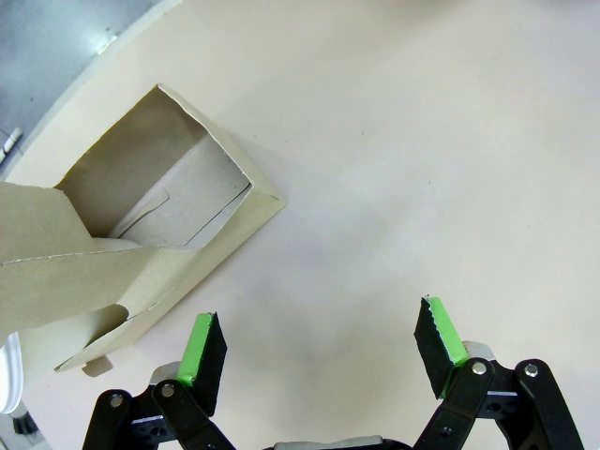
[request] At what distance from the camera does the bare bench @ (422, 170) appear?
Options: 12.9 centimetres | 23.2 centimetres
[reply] 23.2 centimetres
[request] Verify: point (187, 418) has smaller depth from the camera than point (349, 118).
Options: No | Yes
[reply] Yes
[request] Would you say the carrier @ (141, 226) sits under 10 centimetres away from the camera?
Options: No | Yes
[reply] No
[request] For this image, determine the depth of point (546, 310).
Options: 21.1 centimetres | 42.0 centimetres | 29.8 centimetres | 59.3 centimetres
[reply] 21.1 centimetres
